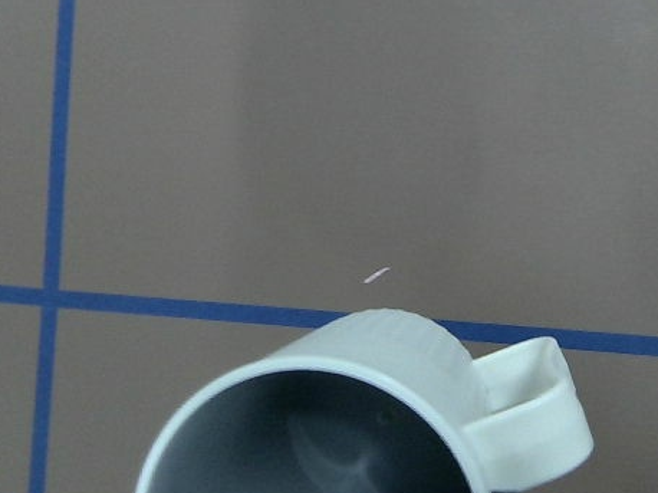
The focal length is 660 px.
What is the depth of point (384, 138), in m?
0.359
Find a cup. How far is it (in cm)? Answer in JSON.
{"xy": [374, 414], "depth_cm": 22.4}
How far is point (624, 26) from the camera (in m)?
0.349
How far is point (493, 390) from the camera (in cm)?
19.8
